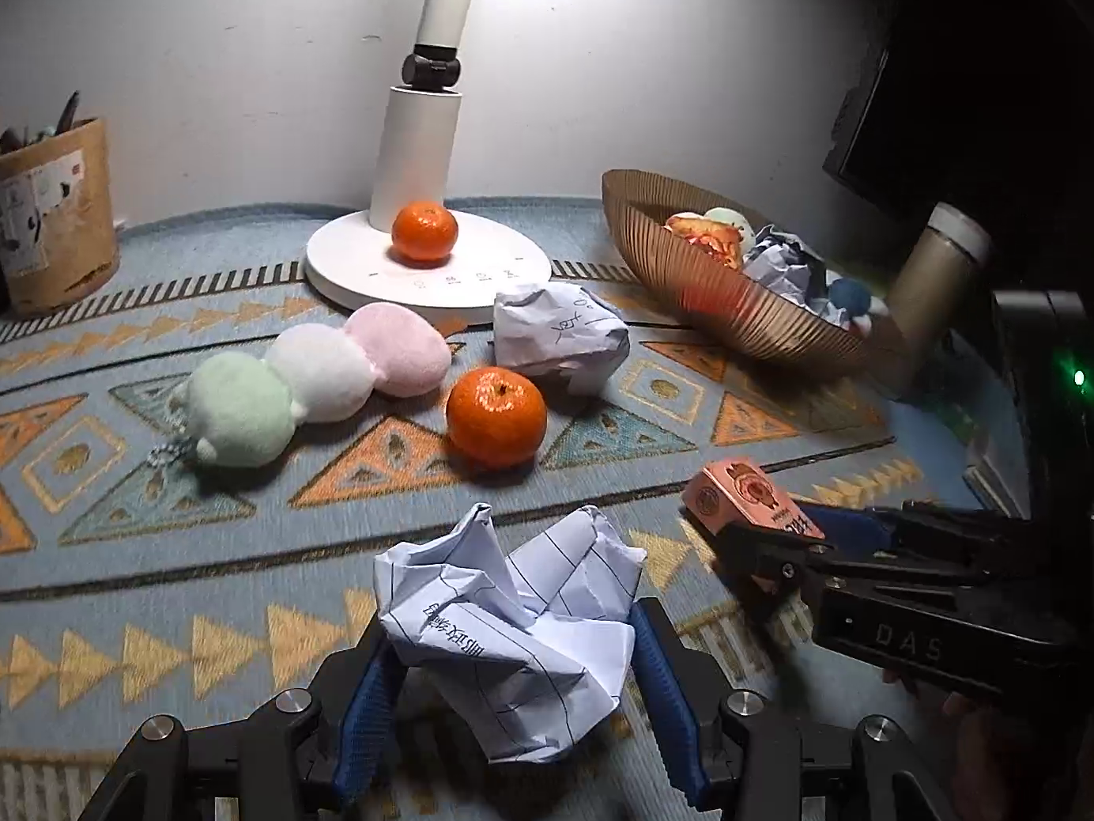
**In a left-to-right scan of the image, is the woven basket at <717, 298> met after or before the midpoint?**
after

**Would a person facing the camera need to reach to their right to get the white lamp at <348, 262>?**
yes

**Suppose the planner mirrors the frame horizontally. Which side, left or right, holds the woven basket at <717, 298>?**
left

